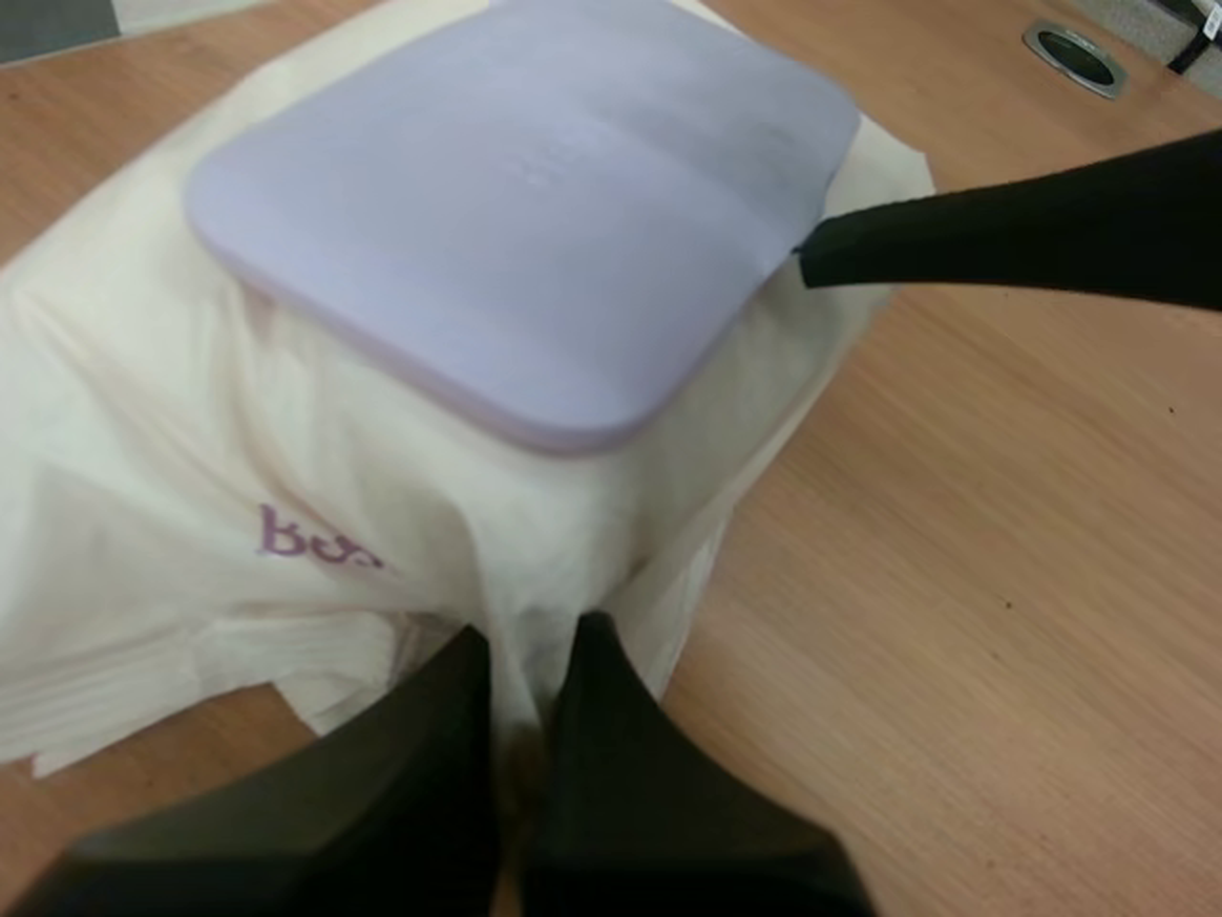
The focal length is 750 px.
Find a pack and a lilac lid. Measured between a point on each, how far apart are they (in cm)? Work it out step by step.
Pack: pixel (174, 480), depth ≈ 12.1 cm
Lilac lid: pixel (526, 191), depth ≈ 11.4 cm
Offset across the image ≈ 7.4 cm
Depth offset = 12.1 − 11.4 = 0.7 cm
Straight-line distance = √(offset across the image² + depth offset²) = √(7.4² + 0.7²) = 7.4 cm
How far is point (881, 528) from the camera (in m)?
0.204
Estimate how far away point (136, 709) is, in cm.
12.8
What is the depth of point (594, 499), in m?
0.108
